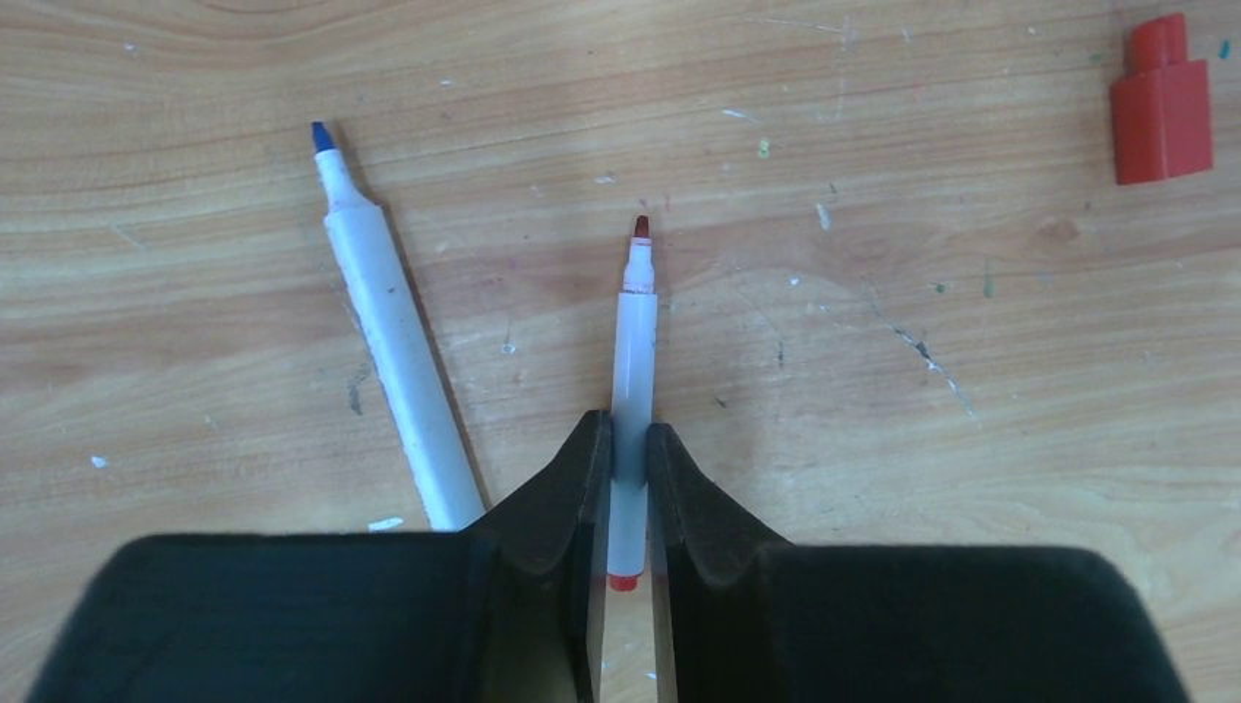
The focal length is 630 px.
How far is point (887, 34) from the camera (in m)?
0.140
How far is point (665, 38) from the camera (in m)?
0.140
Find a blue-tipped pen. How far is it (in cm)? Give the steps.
Location: (388, 359)
Edge pixels: (362, 334), (418, 314)
Size in the image = sqrt((418 - 362)^2 + (334 - 314)^2) = 59 px
Real size ≈ 1.3 cm
Distance from the camera = focal length * real size / size in the image = 630 * 1.3 / 59 = 13.9 cm
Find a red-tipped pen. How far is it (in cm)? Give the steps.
Location: (632, 337)
Edge pixels: (624, 591), (640, 218)
Size in the image = sqrt((640 - 624)^2 + (591 - 218)^2) = 373 px
Real size ≈ 8.8 cm
Distance from the camera = focal length * real size / size in the image = 630 * 8.8 / 373 = 14.9 cm
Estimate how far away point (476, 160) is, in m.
0.143
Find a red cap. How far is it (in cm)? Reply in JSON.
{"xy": [1164, 103], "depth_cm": 13.3}
